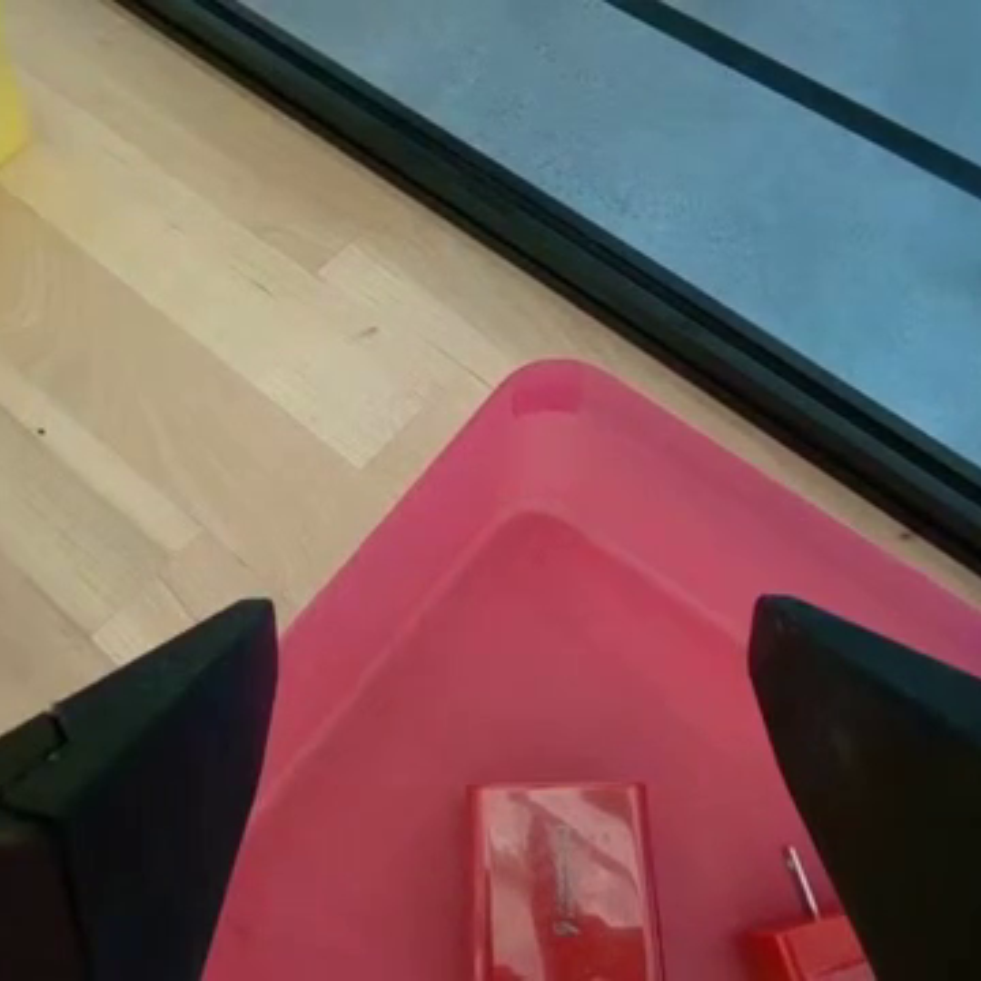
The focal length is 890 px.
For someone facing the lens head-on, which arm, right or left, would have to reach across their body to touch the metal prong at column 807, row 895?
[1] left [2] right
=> [2] right
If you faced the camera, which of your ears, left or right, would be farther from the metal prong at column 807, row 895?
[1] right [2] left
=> [1] right
